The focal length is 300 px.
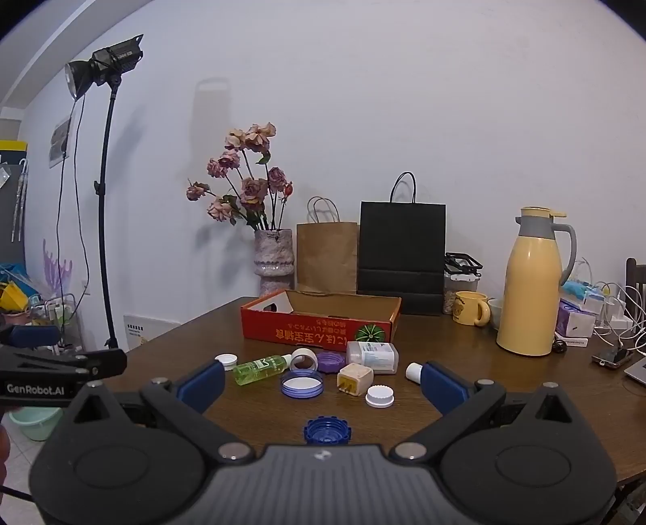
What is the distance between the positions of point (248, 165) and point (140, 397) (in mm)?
1079

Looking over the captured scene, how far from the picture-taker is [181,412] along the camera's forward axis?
0.221ft

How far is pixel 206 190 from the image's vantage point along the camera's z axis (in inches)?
36.32

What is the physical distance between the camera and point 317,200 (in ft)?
3.222

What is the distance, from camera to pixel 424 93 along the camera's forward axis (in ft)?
2.680

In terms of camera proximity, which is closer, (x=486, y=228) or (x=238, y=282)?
(x=486, y=228)

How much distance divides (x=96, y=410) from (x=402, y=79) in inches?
44.43

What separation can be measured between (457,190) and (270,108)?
0.724 meters

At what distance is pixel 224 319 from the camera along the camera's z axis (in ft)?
2.608

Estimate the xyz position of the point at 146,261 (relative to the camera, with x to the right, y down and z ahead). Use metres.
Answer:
(-0.822, -0.138, 1.210)

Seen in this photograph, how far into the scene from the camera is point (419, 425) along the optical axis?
349mm

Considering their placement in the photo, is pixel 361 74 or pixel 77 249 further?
pixel 77 249

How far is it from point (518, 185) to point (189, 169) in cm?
124.3

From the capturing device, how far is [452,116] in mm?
814

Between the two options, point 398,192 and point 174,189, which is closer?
point 398,192

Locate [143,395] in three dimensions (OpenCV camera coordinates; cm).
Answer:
(-5.3, 3.1, 7.3)

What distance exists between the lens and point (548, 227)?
488 mm

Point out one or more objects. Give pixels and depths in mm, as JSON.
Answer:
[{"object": "dark blue cap", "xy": [328, 430], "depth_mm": 330}]
